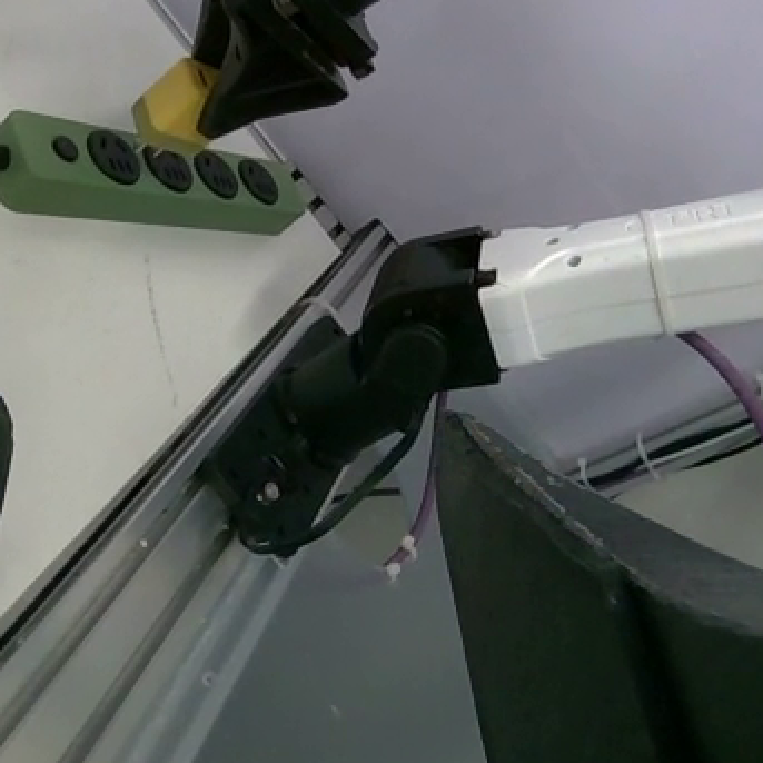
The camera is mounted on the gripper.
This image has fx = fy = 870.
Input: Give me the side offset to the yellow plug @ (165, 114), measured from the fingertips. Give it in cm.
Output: 4.3 to the left
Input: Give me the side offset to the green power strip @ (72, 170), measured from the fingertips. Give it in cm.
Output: 9.5 to the left
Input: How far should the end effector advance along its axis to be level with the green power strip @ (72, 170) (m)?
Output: 0.275
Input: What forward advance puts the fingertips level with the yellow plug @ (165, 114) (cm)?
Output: 28.0
